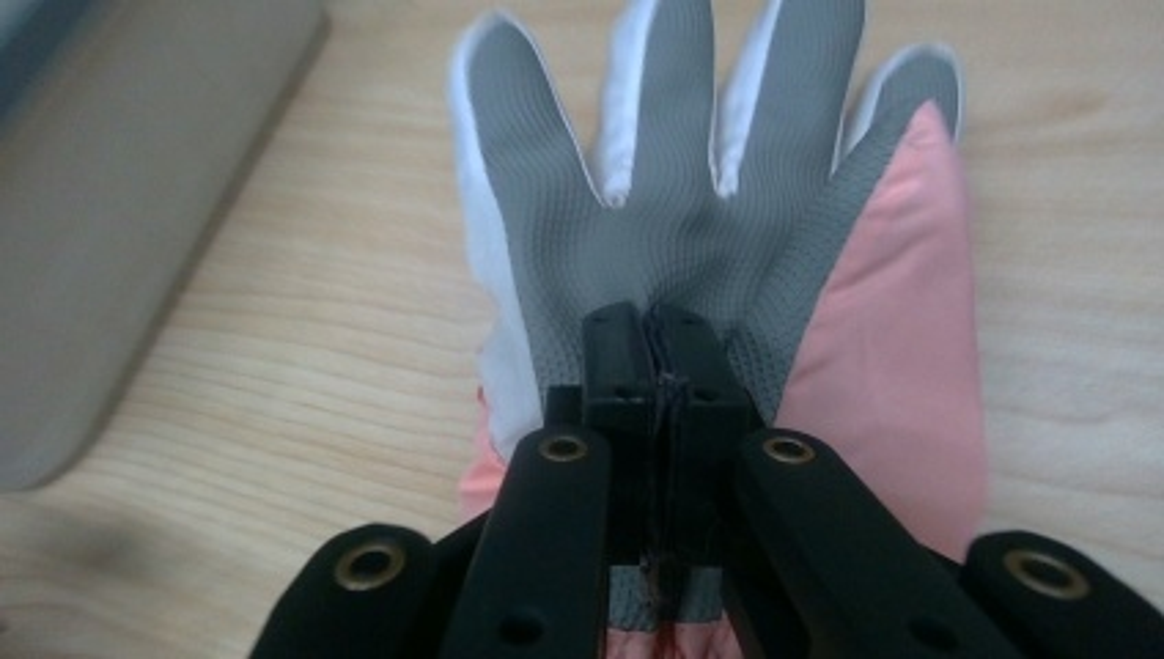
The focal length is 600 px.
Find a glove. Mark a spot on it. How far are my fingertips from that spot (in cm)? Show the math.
Where the fingertips would meet: at (628, 363), depth ≈ 11.2 cm
Glove: at (742, 212), depth ≈ 17.0 cm
Ahead = object depth - fingertip depth = 17.0 - 11.2 = 5.8 cm
Right of the fingertips ≈ 3.7 cm
Down from the fingertips ≈ -4.0 cm
Total distance = sqrt(ahead^2 + right^2 + down^2) = sqrt(5.8^2 + 3.7^2 + (-4.0)^2) = 8.0 cm
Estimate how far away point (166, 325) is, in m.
0.23
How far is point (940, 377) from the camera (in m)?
0.13
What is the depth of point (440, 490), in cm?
17.0
